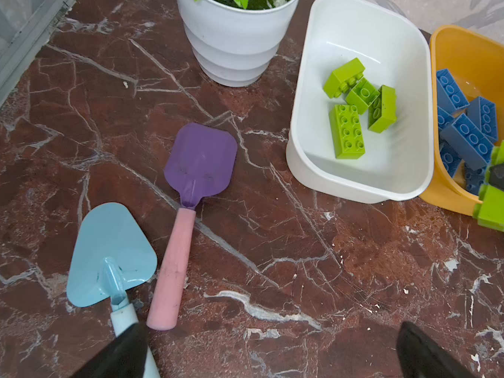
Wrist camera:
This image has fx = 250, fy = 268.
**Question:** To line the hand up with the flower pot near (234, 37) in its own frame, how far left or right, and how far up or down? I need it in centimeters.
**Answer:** left by 3.2 and up by 10.6

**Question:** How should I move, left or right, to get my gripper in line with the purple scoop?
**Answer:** left

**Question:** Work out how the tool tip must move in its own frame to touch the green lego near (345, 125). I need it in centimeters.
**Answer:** right by 9.8, up by 1.8 and forward by 25.9

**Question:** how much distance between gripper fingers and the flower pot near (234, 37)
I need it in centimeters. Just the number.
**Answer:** 23.9

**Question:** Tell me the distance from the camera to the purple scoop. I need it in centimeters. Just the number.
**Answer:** 26.1

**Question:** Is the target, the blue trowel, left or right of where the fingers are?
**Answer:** left

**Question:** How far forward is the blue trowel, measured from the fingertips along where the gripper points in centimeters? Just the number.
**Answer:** 11.2

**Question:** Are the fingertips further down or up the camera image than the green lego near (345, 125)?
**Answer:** down

